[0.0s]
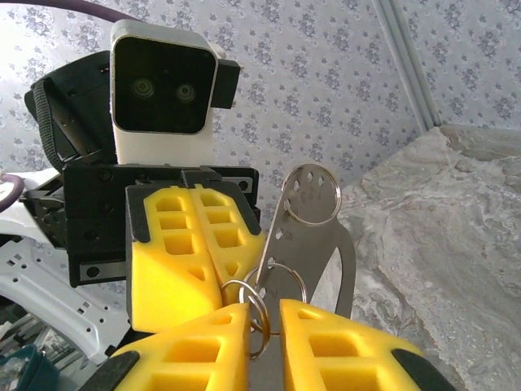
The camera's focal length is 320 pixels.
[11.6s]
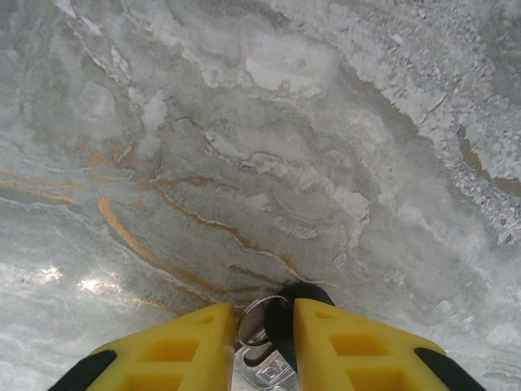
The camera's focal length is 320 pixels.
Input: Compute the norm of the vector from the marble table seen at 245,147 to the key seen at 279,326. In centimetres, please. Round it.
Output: 5 cm
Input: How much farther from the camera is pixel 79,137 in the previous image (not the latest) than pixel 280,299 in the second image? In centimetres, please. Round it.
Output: 11 cm
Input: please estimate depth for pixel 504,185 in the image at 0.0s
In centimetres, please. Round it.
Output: 50 cm
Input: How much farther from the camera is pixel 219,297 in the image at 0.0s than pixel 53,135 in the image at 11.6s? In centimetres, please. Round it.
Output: 2 cm
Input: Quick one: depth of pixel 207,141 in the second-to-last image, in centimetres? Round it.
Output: 17 cm
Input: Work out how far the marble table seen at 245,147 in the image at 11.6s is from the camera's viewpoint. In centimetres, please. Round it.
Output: 9 cm
